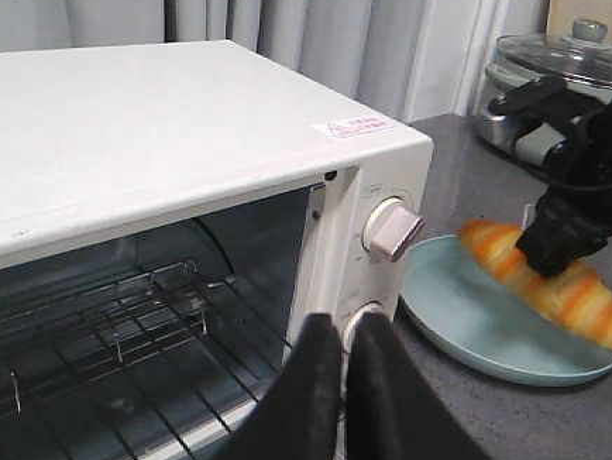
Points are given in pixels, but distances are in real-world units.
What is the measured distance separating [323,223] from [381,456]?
310mm

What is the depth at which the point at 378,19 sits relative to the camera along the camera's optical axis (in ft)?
3.042

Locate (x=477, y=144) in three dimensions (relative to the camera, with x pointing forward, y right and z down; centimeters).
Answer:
(91.9, 23.1, -11.4)

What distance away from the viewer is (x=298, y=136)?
372 mm

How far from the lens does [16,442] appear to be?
0.400 metres

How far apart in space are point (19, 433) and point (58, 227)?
0.193 metres

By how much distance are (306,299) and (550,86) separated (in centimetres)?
23.0

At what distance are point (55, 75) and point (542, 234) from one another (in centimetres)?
33.5

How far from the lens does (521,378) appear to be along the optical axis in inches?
20.30

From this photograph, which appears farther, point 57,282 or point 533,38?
point 533,38

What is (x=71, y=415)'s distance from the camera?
1.363ft

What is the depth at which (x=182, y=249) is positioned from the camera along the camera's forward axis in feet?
1.626

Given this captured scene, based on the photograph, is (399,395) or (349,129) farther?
(349,129)

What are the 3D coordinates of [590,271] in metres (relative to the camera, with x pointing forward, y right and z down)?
(0.528, 0.218, 0.032)

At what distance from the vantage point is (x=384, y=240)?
39.1 cm

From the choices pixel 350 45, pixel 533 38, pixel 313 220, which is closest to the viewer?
pixel 313 220

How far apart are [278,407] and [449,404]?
0.443m

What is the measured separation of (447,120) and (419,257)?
0.427 metres

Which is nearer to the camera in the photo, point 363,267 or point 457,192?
point 363,267

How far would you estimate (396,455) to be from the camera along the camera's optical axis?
0.074m

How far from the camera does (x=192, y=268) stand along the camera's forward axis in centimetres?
49.7

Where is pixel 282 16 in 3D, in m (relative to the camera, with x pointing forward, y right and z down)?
(0.798, -0.028, -0.250)

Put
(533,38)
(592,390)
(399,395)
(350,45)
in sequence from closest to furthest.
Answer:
(399,395) < (592,390) < (350,45) < (533,38)
